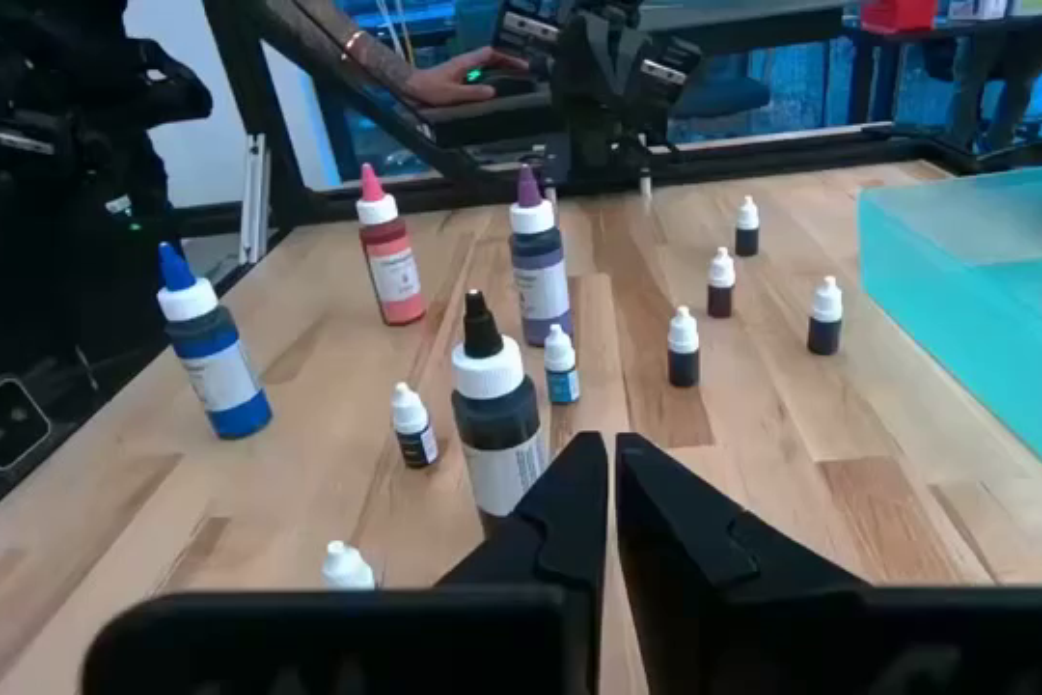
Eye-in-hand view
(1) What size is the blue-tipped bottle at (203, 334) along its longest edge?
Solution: Roughly 4.5 inches
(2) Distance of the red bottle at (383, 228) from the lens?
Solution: Roughly 17.5 inches
